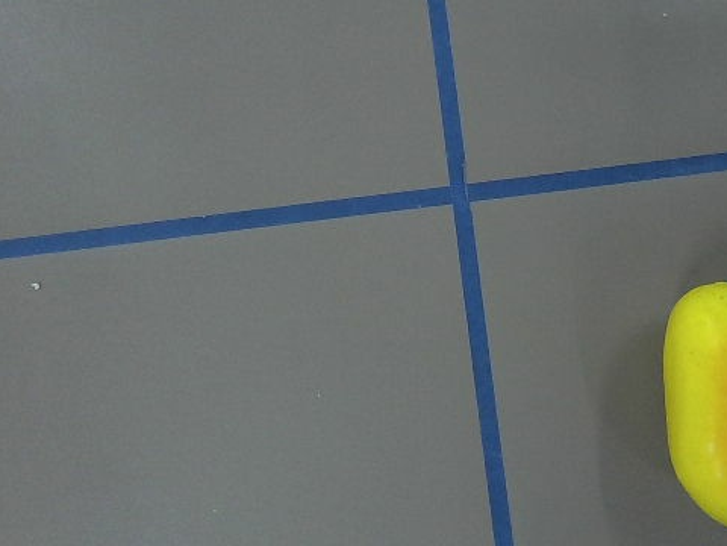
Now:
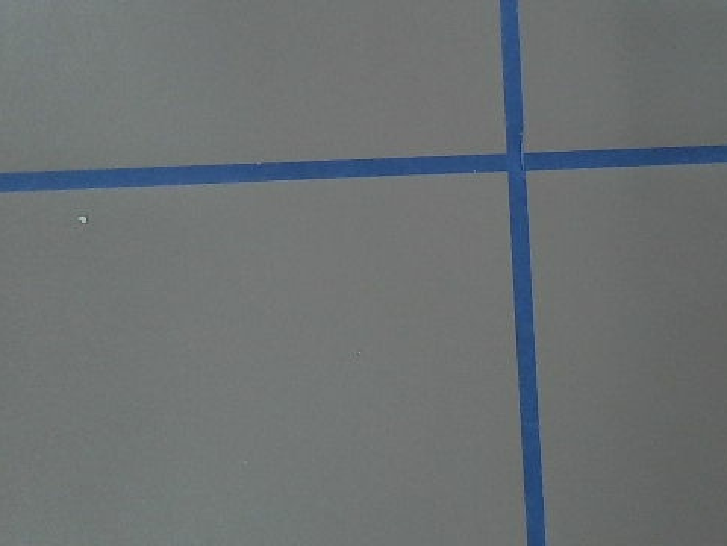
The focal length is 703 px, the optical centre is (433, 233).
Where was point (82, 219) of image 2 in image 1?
[35, 285]
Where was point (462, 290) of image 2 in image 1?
[416, 326]
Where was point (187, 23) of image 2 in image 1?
[121, 82]
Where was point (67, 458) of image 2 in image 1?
[41, 521]
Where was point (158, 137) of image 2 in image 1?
[102, 198]
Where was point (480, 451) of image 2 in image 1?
[445, 484]
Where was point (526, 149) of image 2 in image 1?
[468, 180]
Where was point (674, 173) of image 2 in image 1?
[620, 192]
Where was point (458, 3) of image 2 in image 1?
[389, 39]
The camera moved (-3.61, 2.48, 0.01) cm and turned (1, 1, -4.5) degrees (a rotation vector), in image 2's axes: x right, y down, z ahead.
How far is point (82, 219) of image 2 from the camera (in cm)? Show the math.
Same point in image 1: (35, 285)
Lens distortion: small
Corrected for the turn = (35, 285) rotated by (-1, -1, 4.5) degrees = (15, 266)
Shift in x = 15 - 82 = -67 px
Pixels from centre = 15 - 433 = -418 px
Depth = (focal length * move right - pixels from centre * move ahead) / shift = (703 * (-3.61) - (-418) * 0.01) / (-67) = (-2537.83 - (-4.18)) / (-67) = -2533.65 / (-67) = 37.8 cm
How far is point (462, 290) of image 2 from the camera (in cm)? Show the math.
Same point in image 1: (416, 326)
Lens distortion: small
Corrected for the turn = (416, 326) rotated by (-1, -1, 4.5) degrees = (396, 336)
Shift in x = 396 - 462 = -66 px
Pixels from centre = 396 - 433 = -37 px
Depth = (focal length * move right - pixels from centre * move ahead) / shift = (703 * (-3.61) - (-37) * 0.01) / (-66) = (-2537.83 - (-0.37)) / (-66) = -2537.46 / (-66) = 38.4 cm
